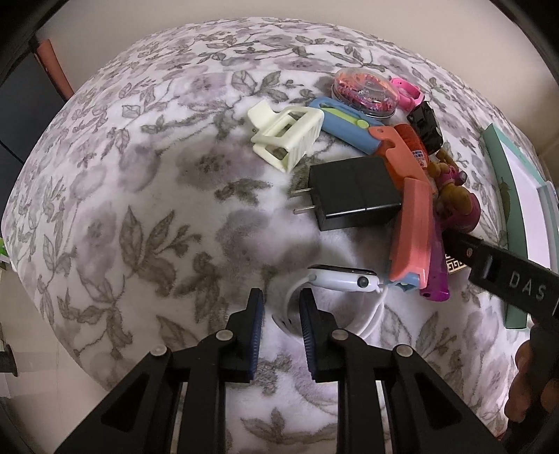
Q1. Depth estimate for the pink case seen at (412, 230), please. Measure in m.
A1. 0.105 meters from the camera.

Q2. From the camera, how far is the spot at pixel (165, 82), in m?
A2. 0.198 meters or so.

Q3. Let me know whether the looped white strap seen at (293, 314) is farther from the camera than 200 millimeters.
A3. no

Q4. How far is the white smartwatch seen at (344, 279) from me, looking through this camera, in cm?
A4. The white smartwatch seen at (344, 279) sits about 9.7 centimeters away.

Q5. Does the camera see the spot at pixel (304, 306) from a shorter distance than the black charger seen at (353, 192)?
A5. yes

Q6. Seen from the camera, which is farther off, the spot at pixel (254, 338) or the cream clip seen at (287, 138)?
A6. My answer is the cream clip seen at (287, 138).

